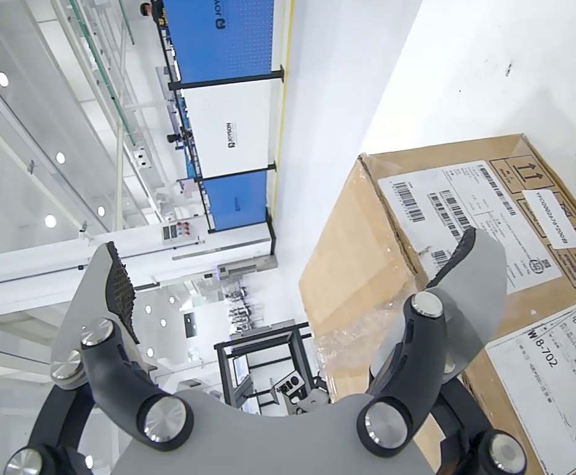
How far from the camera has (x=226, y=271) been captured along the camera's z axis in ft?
18.541

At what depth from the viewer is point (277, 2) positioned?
2410 millimetres

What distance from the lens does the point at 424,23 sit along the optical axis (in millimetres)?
317

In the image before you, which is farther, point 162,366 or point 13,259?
point 162,366

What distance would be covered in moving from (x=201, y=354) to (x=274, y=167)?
4028mm

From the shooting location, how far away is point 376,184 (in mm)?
206

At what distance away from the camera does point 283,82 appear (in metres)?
3.108

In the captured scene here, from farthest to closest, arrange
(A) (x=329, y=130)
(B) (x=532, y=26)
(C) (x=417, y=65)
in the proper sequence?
(A) (x=329, y=130) → (C) (x=417, y=65) → (B) (x=532, y=26)

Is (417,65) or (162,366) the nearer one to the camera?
(417,65)

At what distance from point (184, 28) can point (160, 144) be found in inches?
172.42

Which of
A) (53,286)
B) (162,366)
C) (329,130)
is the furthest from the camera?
(162,366)

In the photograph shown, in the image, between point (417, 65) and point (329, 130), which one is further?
point (329, 130)

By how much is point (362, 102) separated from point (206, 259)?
422.1cm

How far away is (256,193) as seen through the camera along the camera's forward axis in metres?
4.677

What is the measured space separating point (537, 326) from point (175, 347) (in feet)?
21.942

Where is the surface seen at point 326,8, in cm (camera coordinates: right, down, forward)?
(24.2, -151.4, 182.6)

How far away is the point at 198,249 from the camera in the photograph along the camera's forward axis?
5165 millimetres

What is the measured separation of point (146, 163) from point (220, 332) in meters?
3.949

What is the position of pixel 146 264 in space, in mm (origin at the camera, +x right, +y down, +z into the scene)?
(-2394, 452, 4932)

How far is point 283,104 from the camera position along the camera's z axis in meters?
3.349

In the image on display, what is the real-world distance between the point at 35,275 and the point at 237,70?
12.586 feet

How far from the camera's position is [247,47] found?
2.696 m

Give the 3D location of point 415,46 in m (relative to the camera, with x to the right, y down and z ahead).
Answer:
(0.154, -0.233, 0.341)
